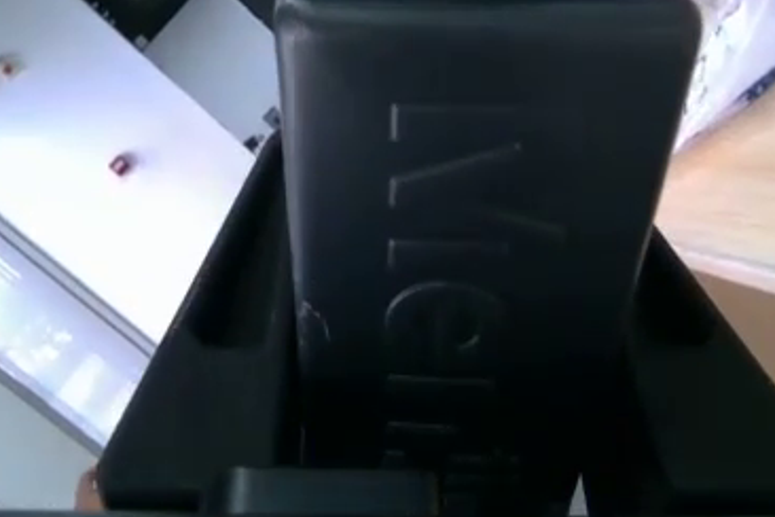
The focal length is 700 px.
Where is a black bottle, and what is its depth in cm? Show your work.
Pixel: (490, 22)
Edges: (284, 126), (676, 126)
Apparent size = 676 − 284 = 392 px
True size ≈ 3.4 cm
Depth = focal length × true size ÷ apparent size = 700 × 3.4 ÷ 392 = 6.1 cm
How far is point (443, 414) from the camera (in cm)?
8.0
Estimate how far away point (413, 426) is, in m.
0.081
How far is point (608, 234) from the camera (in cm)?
6.6
